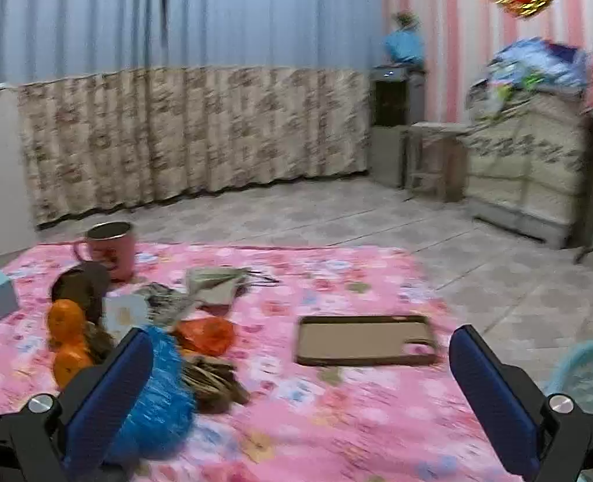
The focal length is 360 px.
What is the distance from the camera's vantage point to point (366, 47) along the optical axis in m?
2.81

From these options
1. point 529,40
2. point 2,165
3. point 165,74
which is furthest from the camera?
point 165,74

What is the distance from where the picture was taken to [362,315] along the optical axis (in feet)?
1.33

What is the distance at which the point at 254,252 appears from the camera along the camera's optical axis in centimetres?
56.0

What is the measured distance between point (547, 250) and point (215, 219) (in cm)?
198.1

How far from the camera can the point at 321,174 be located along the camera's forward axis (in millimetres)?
3041

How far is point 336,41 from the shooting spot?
2.67 meters

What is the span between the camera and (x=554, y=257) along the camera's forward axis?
1.59 meters

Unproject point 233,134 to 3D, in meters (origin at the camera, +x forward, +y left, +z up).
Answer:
(2.558, 0.466, 0.786)

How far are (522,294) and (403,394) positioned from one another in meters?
1.32

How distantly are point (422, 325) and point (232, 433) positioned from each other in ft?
0.79

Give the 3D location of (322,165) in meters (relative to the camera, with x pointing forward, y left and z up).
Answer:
(3.008, -0.220, 0.642)

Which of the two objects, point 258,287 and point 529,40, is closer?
point 258,287

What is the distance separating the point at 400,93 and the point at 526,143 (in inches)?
48.98

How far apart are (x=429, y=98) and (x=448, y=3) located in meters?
0.85

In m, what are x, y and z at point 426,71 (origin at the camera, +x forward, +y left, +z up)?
(2.650, -1.100, 1.419)

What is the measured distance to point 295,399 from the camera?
28.9 centimetres

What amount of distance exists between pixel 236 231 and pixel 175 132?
90.7cm

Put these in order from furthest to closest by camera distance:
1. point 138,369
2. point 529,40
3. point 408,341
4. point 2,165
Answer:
point 529,40
point 2,165
point 408,341
point 138,369

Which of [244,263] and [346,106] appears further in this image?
[346,106]

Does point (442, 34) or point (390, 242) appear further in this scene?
point (442, 34)

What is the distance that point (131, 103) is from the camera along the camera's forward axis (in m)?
2.05

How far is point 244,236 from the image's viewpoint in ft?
6.26
